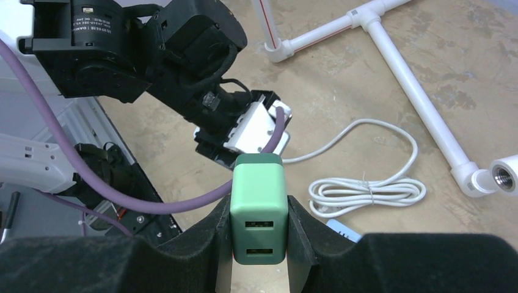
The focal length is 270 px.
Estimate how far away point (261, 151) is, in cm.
27.4
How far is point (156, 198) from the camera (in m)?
0.524
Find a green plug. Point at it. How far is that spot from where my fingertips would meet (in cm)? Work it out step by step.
Where the fingertips would meet: at (260, 197), depth ≈ 14.8 cm
Green plug: at (259, 195), depth ≈ 11.8 cm
Forward = object depth − fingertip depth = 11.8 − 14.8 = -3.0 cm
Right of the fingertips ≈ 0.0 cm
Down from the fingertips ≈ -0.6 cm
Distance = √(forward² + right² + down²) = √((-3.0)² + 0.0² + (-0.6)²) = 3.1 cm
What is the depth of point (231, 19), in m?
0.248
